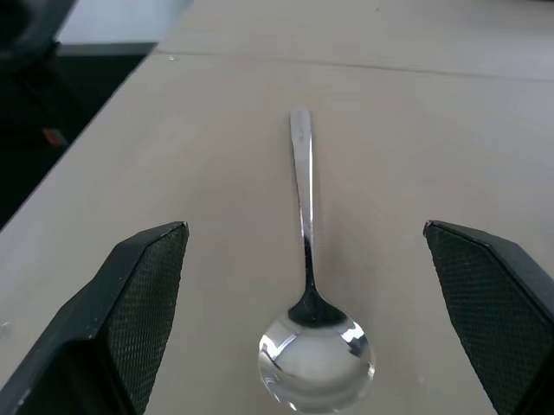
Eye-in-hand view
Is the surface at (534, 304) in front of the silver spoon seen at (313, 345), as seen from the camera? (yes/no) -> Yes
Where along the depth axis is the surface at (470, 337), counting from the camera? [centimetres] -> 7.8 cm
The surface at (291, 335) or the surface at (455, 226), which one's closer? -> The surface at (455, 226)
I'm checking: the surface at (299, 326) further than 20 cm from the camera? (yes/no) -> No
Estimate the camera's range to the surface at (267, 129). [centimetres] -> 20.0 cm
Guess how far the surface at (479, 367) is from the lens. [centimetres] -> 7.5 cm
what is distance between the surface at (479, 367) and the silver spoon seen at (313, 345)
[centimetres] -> 5.7 cm
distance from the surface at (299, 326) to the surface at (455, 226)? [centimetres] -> 6.5 cm
